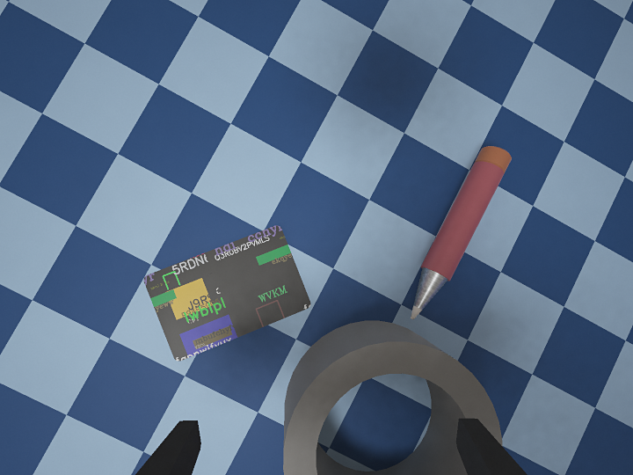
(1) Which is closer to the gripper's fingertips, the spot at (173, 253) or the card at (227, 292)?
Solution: The card at (227, 292).
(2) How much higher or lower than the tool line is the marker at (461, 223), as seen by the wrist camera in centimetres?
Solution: Up 5.5 cm.
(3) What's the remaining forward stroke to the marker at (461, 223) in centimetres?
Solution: 9.4 cm.
